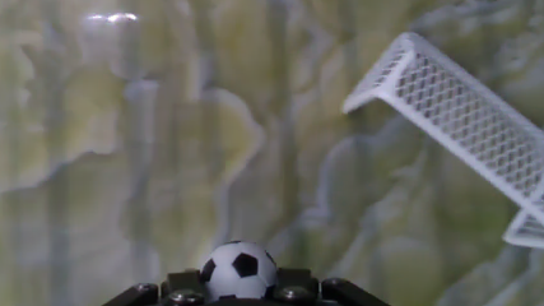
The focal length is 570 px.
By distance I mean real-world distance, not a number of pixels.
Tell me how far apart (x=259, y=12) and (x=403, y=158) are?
0.112 m

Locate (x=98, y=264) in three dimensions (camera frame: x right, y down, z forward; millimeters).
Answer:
(-87, 56, 291)

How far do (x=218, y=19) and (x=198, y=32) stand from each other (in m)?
0.013

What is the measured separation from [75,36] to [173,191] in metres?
0.097

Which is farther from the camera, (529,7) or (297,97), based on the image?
(529,7)

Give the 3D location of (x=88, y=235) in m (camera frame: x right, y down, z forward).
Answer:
(-0.093, 0.041, 0.291)

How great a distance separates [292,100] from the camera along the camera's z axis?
1.018ft

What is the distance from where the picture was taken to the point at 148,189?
0.297 meters

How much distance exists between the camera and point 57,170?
291mm

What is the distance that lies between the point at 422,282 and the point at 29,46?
0.240 m

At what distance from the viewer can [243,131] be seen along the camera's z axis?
0.305 m

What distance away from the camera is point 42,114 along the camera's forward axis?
292 mm

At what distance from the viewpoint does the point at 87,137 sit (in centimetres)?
29.4

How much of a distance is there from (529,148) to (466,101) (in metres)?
0.037

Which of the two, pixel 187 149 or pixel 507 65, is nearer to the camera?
pixel 187 149

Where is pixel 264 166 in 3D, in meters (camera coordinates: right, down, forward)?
(-0.004, 0.007, 0.305)

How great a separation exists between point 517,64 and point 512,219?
8.7 cm

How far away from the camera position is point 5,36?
0.293 m

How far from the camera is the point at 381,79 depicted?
0.869 ft

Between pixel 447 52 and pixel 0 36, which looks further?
pixel 447 52

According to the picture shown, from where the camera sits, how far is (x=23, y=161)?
28.9 cm
